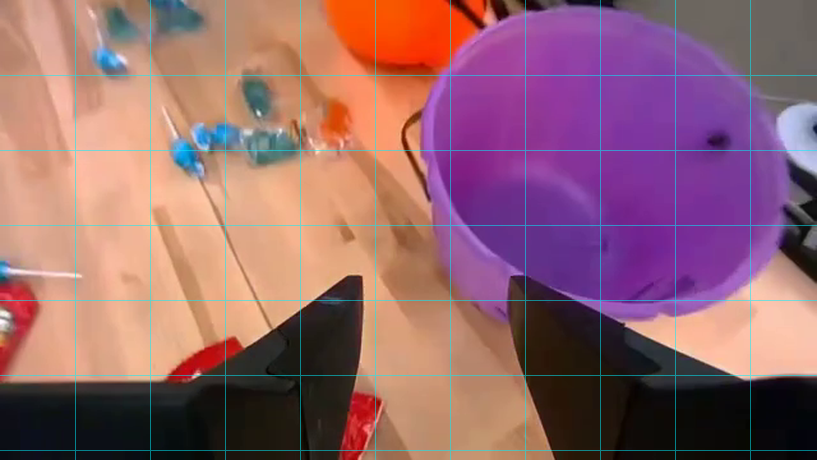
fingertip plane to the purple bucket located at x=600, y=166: 20.6cm
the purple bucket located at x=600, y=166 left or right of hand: Right
